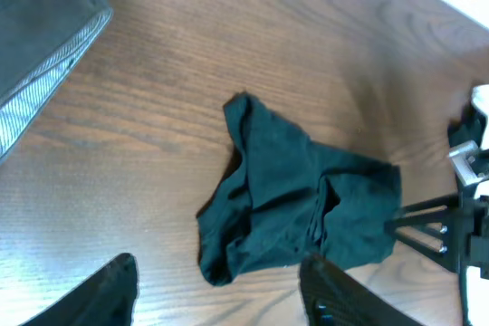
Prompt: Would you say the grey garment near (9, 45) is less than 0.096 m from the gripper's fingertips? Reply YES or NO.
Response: NO

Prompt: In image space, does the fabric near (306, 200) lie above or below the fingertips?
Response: above

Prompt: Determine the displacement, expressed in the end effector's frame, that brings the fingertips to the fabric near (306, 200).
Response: 0.107 m right / 0.129 m down / 0.235 m forward

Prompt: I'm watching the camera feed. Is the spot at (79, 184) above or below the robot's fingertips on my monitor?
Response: above

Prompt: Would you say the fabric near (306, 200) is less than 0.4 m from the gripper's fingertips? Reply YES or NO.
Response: YES

